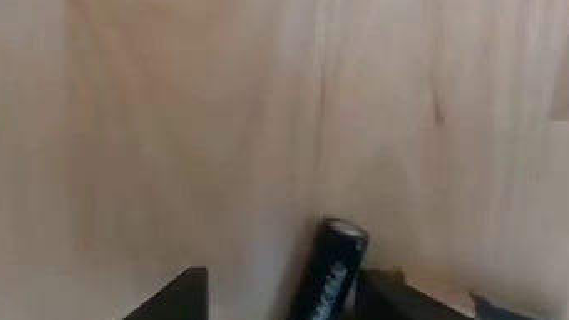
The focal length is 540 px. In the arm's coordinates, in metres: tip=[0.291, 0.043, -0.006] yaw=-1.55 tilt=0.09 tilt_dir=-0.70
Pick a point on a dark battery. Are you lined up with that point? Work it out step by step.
Dark battery: at (312, 315)
Where the gripper would land: (289, 285)
Offset right in the image ≈ 0.004 m
Offset up in the image ≈ -0.005 m
Image right, in the arm's axes = (cos(yaw), sin(yaw)) = (cos(-1.55), sin(-1.55)) = (0.021, -1.000)
Image up, in the arm's axes = (-sin(yaw), cos(yaw)) = (1.000, 0.021)
Move = offset right · image right + offset up · image up = 0.004 · (0.021, -1.000) + (-0.005) · (1.000, 0.021) = (-0.005, -0.004) m
New position = tip + move = (0.291, 0.043) + (-0.005, -0.004) = (0.286, 0.039) m
Distance to move = √((-0.005)² + (-0.004)²) = 0.006 m
Lined up (within 0.02 m)? 0.006 < 0.02, so yes
